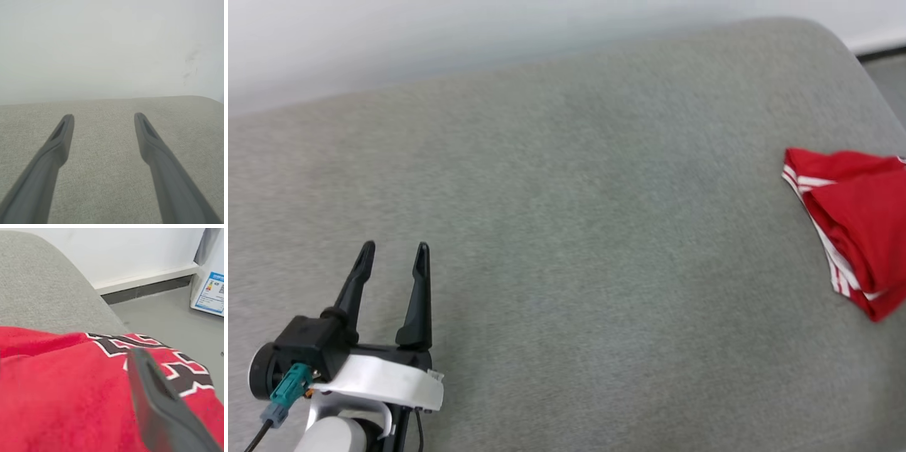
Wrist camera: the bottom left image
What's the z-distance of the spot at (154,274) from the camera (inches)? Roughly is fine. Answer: Somewhere near 36 inches.
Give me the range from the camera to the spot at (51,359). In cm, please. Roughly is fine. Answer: 22 centimetres from the camera.
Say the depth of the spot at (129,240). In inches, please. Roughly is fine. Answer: I'd estimate 31 inches.
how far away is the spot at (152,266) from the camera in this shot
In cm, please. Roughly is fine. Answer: Looks like 90 centimetres.
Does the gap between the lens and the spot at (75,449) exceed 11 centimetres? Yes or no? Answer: yes
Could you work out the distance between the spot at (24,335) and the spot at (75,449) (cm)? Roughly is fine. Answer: About 11 centimetres apart.
